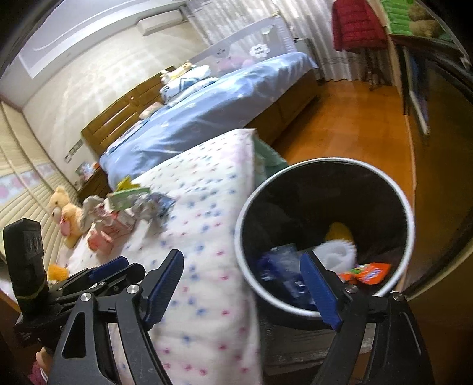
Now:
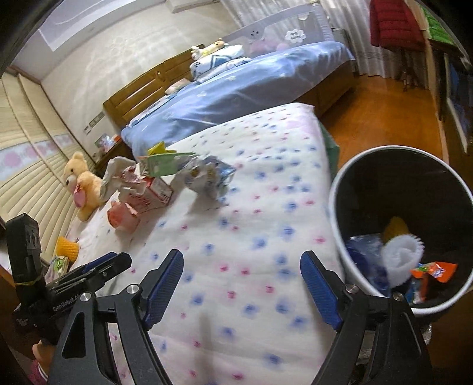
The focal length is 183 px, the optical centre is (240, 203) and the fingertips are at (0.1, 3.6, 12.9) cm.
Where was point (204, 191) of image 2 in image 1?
[153, 220]
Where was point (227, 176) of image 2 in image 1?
[169, 207]
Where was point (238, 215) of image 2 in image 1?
[172, 237]
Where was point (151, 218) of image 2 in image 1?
[120, 243]
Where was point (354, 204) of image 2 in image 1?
[283, 217]
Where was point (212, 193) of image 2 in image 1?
[157, 222]
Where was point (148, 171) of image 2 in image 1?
[114, 206]
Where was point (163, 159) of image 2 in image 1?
[122, 196]
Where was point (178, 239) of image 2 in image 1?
[137, 257]
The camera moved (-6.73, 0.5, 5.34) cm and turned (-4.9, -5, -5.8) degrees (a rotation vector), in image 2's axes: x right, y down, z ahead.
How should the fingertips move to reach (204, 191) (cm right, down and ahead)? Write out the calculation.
In image 1: (153, 220)
Lens distortion: too large to triangulate
Estimated depth ≈ 20.6 cm
Right of the camera = (x − centre x) × depth ÷ focal length = (204 − 240) × 20.6 ÷ 183 = -4.1 cm
Down from the camera = (y − centre y) × depth ÷ focal length = (191 − 203) × 20.6 ÷ 183 = -1.4 cm
From the fingertips = (right, down, depth) − fingertips = (-4.1, -1.4, 20.6) − (0.1, 3.6, 12.9) = (-4.2, -5.0, 7.7) cm
If I closed now, would that point be between the fingertips? no
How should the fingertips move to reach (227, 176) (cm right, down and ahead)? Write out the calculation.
In image 1: (169, 207)
Lens distortion: too large to triangulate
Estimated depth ≈ 20.6 cm
Right of the camera = (x − centre x) × depth ÷ focal length = (227 − 240) × 20.6 ÷ 183 = -1.5 cm
Down from the camera = (y − centre y) × depth ÷ focal length = (176 − 203) × 20.6 ÷ 183 = -3.0 cm
From the fingertips = (right, down, depth) − fingertips = (-1.5, -3.0, 20.6) − (0.1, 3.6, 12.9) = (-1.6, -6.6, 7.7) cm
If I closed now, would that point be between the fingertips? no
